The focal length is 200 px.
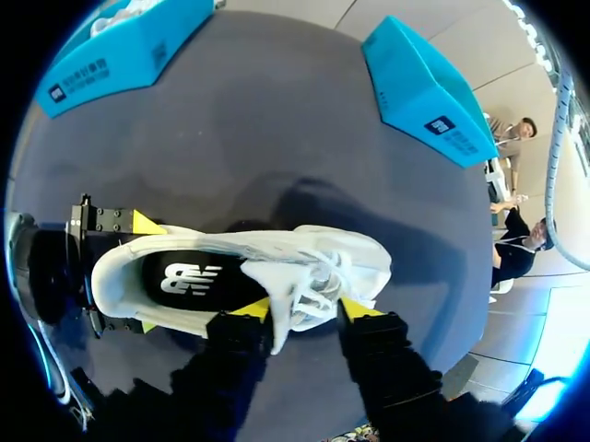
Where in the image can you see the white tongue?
(281, 308)

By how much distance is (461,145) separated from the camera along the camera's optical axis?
325 mm

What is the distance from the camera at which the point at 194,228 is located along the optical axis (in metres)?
0.190

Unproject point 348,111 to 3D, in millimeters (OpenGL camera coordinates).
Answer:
(68, 194, -282)

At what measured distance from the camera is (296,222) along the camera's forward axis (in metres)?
0.233

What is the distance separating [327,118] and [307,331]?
1.002 ft

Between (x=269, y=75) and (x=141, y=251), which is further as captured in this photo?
(x=269, y=75)

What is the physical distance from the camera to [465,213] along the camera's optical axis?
0.407m

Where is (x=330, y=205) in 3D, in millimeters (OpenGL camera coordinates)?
(30, 27, -251)

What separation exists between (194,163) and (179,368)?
0.862 ft

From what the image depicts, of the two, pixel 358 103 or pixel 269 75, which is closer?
pixel 269 75

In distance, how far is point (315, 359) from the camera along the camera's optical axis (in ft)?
0.735

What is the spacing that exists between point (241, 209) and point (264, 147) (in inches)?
3.30

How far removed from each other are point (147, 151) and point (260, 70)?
0.211 m

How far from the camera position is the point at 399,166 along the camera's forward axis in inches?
12.26

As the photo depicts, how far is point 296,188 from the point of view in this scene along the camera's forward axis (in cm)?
23.7

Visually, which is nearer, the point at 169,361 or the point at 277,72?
the point at 169,361

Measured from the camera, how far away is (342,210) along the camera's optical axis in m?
0.257
